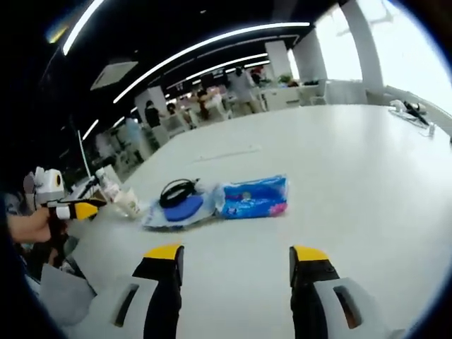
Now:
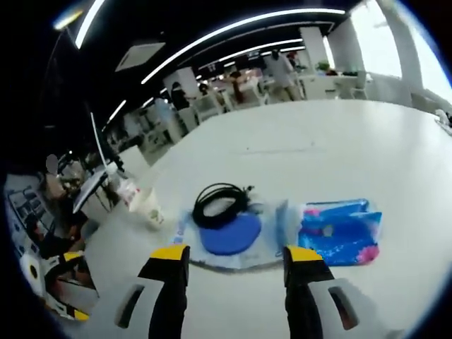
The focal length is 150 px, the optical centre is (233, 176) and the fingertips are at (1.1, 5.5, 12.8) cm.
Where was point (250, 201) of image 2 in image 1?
[197, 188]
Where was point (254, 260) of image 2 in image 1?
[196, 219]
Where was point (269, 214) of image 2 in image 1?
[208, 193]
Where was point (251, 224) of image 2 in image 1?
[196, 201]
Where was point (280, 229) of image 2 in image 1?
[213, 200]
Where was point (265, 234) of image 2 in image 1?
[205, 204]
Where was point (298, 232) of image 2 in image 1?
[224, 199]
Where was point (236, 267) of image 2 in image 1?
[184, 224]
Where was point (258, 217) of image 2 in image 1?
[201, 196]
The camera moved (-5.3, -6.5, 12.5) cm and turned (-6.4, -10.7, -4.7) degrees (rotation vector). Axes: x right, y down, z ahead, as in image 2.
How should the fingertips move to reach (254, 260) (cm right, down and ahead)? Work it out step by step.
Same point in image 1: (196, 219)
Lens distortion: too large to triangulate
Depth ≈ 18.0 cm
Right of the camera ≈ 2.9 cm
Down from the camera ≈ 11.4 cm
Offset = (right, down, depth) - fingertips = (2.9, 11.4, 18.0) - (1.1, 5.5, 12.8) = (1.8, 5.9, 5.2) cm
Between the fingers? no
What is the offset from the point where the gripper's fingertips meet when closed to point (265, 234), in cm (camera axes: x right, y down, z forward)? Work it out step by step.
Same point in image 1: (205, 204)
Lens distortion: small
Without the rotation = (205, 204) rotated by (6.4, 10.7, 4.7) degrees = (232, 185)
Disparity in y = 185 - 234 = -49 px
Pixels from centre = 185 - 176 = 9 px
Depth = (focal length * move down - pixels from centre * move ahead) / disparity = (150 * (-6.5) - 9 * 12.5) / (-49) = (-975 - 112.5) / (-49) = -1087.5 / (-49) = 22.2 cm
Right of the camera ≈ 5.2 cm
Down from the camera ≈ 9.2 cm
Offset = (right, down, depth) - fingertips = (5.2, 9.2, 22.2) - (1.1, 5.5, 12.8) = (4.1, 3.7, 9.4) cm
Between the fingers? no
